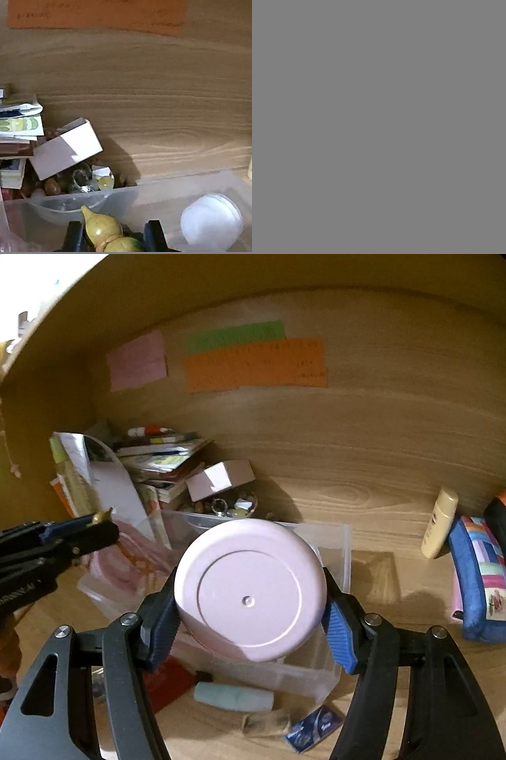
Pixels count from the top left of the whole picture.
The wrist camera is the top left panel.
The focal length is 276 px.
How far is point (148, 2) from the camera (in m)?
0.284
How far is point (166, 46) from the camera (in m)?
0.318
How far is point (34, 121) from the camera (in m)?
0.244
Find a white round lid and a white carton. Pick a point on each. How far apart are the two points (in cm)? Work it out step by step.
White round lid: pixel (210, 224), depth ≈ 26.9 cm
White carton: pixel (67, 147), depth ≈ 27.5 cm
Gap across the image ≈ 16.8 cm
Depth gap = 27.5 − 26.9 = 0.6 cm
Straight-line distance = √(gap across the image² + depth gap²) = √(16.8² + 0.6²) = 16.8 cm
